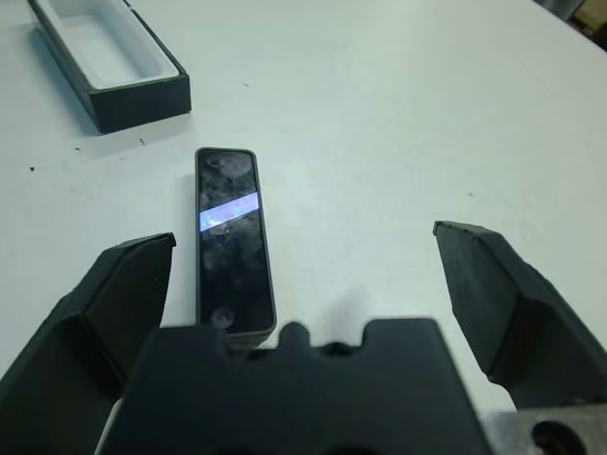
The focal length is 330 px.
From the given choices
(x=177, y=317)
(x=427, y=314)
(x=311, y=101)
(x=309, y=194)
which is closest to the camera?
(x=177, y=317)

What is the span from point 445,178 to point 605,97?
0.934 feet

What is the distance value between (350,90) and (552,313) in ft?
0.68

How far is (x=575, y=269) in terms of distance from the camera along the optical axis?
194 mm

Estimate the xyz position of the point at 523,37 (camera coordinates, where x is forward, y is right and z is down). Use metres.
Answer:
(0.380, 0.247, -0.214)

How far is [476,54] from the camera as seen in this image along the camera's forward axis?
1.056 ft

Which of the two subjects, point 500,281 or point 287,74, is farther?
point 287,74

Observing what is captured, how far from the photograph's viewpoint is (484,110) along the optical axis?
27.0cm

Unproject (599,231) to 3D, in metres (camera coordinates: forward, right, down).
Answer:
(0.220, 0.200, 0.003)

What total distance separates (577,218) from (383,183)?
14.2 centimetres

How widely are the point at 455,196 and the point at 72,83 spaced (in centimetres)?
22.2

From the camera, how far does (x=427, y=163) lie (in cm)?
21.6

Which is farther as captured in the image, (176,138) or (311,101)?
(311,101)

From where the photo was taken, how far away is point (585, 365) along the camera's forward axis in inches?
2.34

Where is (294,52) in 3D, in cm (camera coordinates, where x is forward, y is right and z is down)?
(24.9, -0.7, -12.8)

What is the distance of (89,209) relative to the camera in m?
0.14

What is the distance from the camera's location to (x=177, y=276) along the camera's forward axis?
0.438 ft

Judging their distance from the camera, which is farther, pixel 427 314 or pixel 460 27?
pixel 460 27

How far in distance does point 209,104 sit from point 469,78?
0.23 m

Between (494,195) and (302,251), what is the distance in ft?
0.46

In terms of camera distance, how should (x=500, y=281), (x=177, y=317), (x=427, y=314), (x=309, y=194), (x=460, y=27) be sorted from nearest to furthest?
(x=500, y=281) → (x=177, y=317) → (x=427, y=314) → (x=309, y=194) → (x=460, y=27)

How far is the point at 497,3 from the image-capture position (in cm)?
42.0

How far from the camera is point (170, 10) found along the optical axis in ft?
0.80
